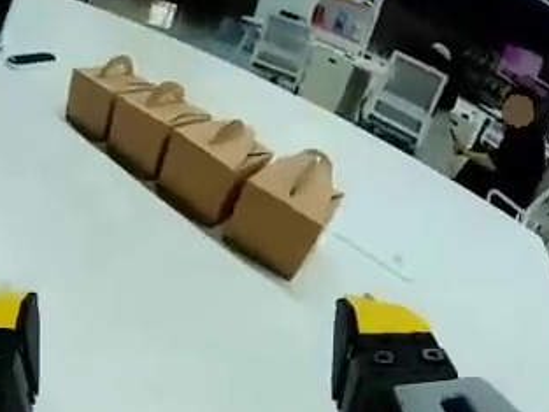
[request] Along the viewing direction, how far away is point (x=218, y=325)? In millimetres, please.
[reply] 326
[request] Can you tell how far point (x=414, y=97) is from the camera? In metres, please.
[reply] 2.449
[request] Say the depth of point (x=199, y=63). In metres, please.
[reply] 1.050
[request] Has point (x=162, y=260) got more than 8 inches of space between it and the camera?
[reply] Yep
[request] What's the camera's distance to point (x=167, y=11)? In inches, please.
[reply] 185.7
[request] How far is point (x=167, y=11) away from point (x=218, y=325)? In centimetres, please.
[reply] 548.5
